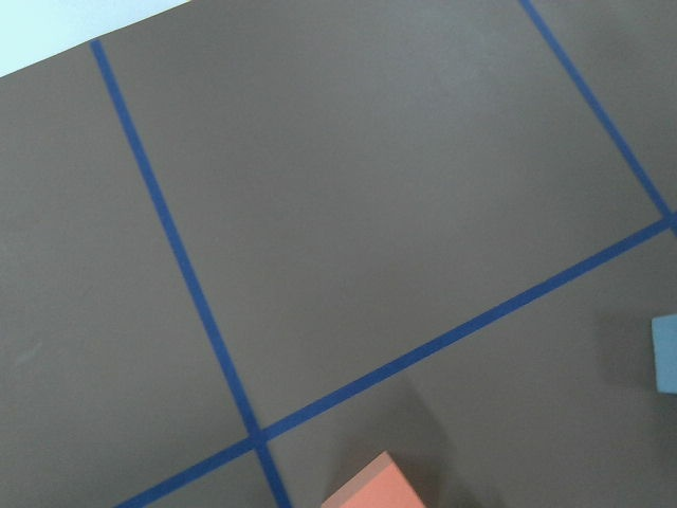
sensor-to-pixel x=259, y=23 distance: 47.9cm
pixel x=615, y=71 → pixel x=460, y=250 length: 24.3cm
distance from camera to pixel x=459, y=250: 42.9cm
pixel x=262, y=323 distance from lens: 41.0cm
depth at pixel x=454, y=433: 39.2cm
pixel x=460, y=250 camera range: 42.9cm
